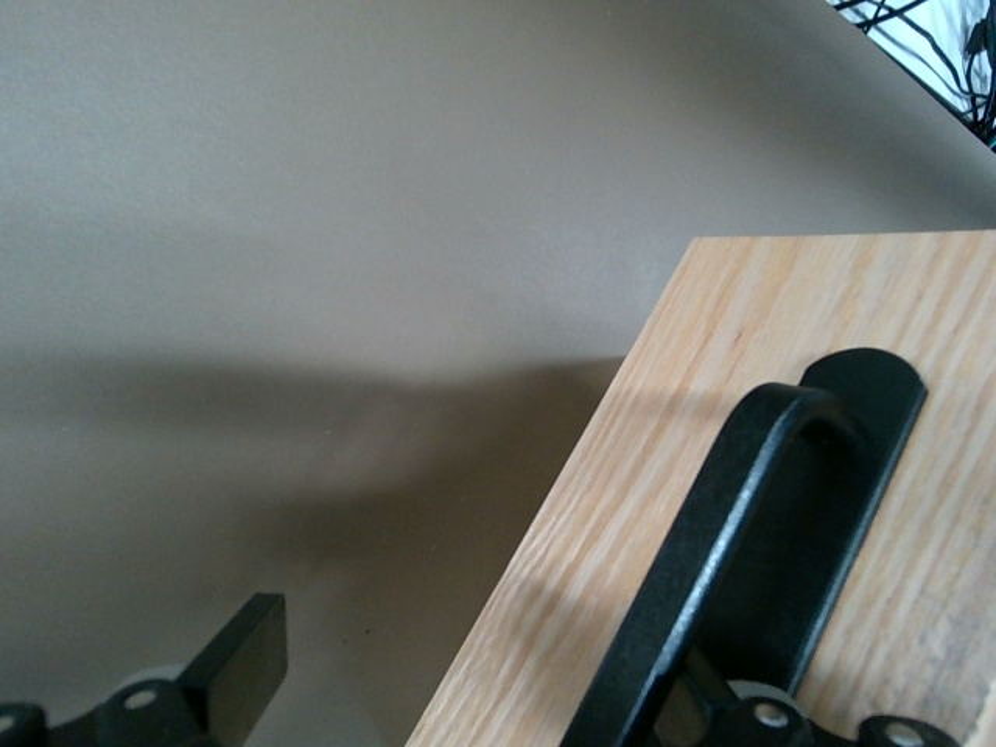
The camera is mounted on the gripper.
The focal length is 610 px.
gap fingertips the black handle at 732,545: 74 mm
